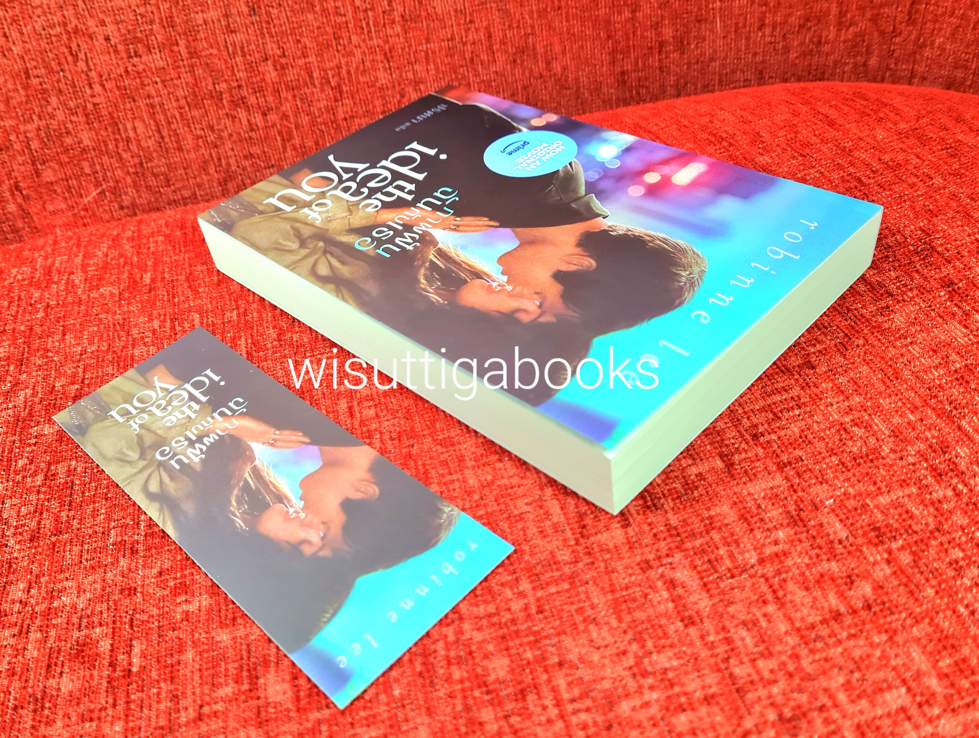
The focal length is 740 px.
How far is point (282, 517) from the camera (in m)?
0.215
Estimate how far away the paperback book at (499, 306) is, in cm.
27.8
